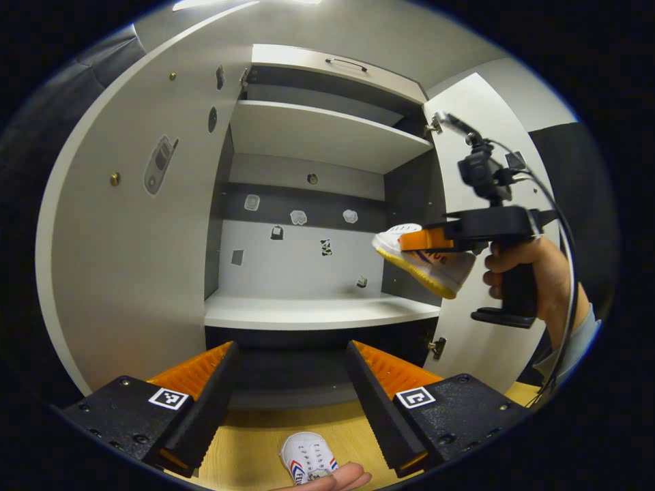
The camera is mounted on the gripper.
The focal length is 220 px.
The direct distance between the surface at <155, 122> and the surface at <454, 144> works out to 51 cm.
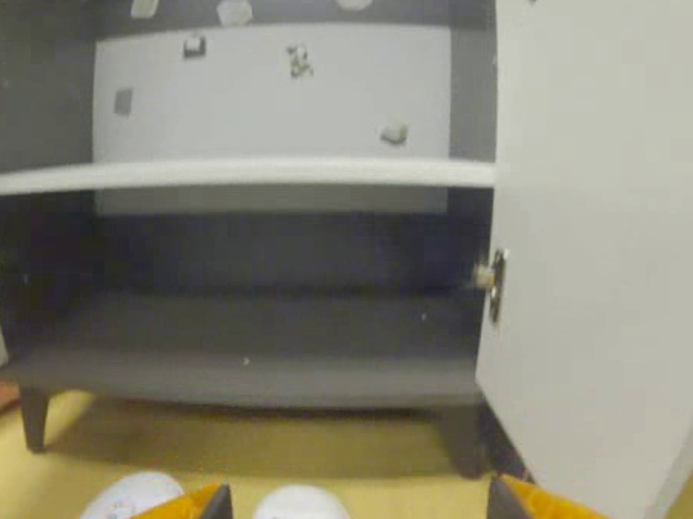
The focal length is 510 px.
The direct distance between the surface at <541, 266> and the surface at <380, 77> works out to 44 cm.
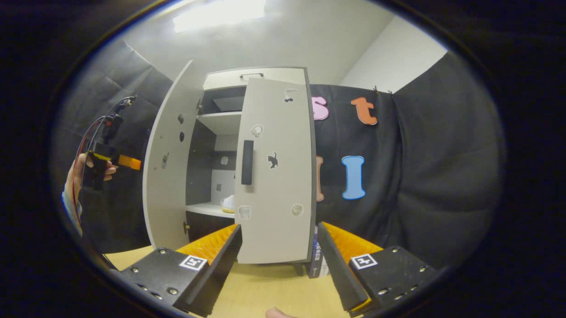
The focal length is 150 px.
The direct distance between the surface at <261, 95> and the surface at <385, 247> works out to 141 cm.
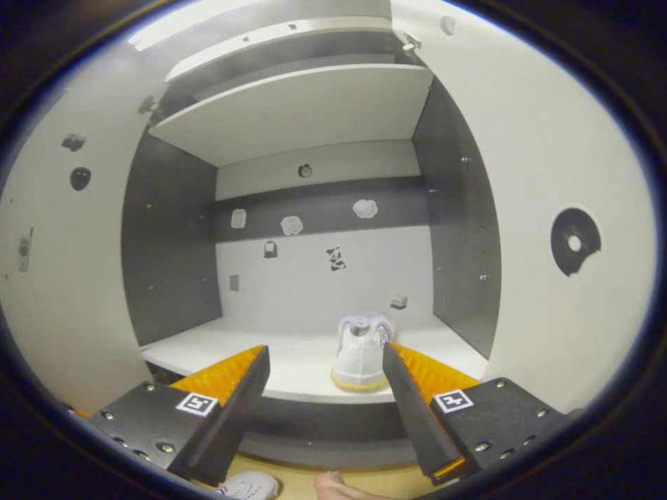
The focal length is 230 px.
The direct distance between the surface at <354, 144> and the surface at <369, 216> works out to 20 cm.
